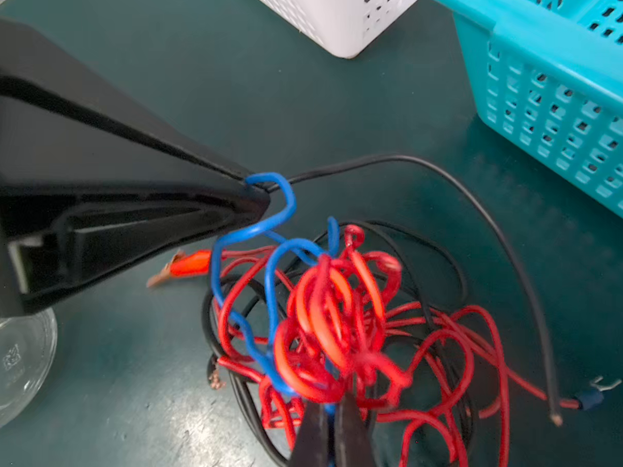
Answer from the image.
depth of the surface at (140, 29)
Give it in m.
0.33 m
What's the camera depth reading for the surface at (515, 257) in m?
0.17 m
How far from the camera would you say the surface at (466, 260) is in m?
0.18 m
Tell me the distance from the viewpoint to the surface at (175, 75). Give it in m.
0.30 m
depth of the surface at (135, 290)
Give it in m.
0.23 m
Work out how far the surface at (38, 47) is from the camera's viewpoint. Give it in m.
0.08 m
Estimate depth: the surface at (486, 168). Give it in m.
0.20 m
